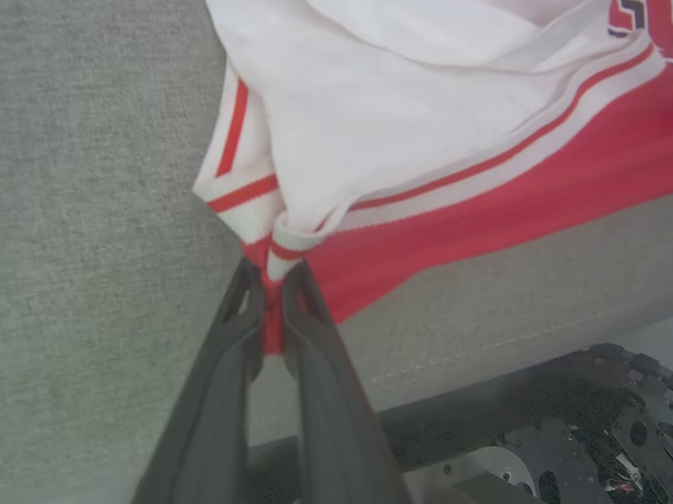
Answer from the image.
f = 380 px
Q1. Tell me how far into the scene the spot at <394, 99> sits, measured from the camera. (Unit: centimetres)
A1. The camera is 13.2 centimetres from the spot at <394, 99>.

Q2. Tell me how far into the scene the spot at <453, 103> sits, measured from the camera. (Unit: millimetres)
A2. Approximately 139 millimetres.

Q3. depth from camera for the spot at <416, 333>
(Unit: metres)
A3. Roughly 0.145 metres from the viewpoint.

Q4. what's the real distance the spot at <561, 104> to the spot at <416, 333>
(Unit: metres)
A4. Somewhere around 0.102 metres.

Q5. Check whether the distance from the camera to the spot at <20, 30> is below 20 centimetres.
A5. Yep

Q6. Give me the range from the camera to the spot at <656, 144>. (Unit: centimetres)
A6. It's roughly 17.1 centimetres from the lens.

